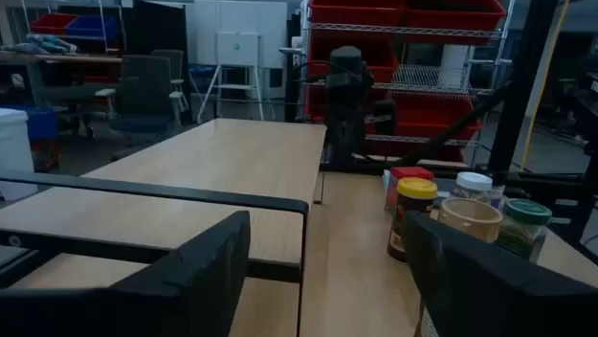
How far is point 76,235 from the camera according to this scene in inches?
6.82

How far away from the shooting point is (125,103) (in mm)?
2866

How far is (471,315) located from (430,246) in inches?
0.82

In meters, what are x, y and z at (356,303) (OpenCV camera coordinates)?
(0.063, 0.148, 0.335)

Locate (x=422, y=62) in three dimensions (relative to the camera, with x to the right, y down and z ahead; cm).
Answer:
(83.3, -71.4, 208.3)

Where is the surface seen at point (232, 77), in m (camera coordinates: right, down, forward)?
(-0.999, -1.382, 4.710)

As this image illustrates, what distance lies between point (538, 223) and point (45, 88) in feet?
12.531

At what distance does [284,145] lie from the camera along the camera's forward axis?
1.293 ft

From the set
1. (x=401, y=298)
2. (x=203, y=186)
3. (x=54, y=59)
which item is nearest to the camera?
(x=203, y=186)

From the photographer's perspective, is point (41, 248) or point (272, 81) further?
point (272, 81)

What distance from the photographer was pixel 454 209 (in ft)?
1.073

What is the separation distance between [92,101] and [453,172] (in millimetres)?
4019

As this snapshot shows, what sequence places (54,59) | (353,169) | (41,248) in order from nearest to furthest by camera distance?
(41,248), (353,169), (54,59)

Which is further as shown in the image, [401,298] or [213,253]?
[401,298]

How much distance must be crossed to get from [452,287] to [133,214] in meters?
0.190

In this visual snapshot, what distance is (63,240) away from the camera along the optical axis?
0.172m

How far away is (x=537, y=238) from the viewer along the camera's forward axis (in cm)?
33.0

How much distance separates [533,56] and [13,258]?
3.033 feet

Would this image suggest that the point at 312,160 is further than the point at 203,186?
Yes

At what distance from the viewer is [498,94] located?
26.32 inches

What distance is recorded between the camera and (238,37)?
4.479 m

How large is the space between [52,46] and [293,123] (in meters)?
4.327

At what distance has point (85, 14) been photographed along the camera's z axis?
398.3 cm
